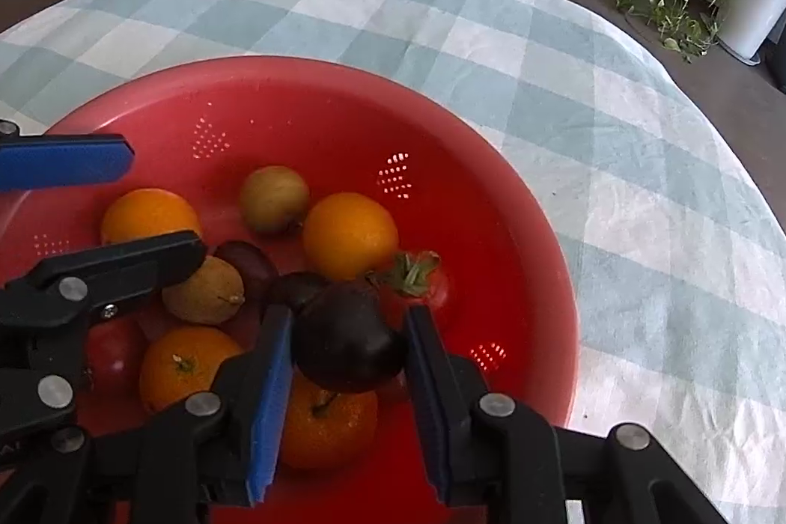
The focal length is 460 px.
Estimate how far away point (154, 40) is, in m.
0.275
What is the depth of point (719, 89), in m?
1.144
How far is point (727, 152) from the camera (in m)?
0.251
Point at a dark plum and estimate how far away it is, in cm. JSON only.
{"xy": [349, 339], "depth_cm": 11.0}
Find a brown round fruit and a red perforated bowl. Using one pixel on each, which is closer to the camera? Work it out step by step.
Brown round fruit: pixel (275, 198), depth ≈ 17.8 cm
Red perforated bowl: pixel (532, 223), depth ≈ 13.7 cm
Comparison: 13.7 < 17.8
Closer: red perforated bowl
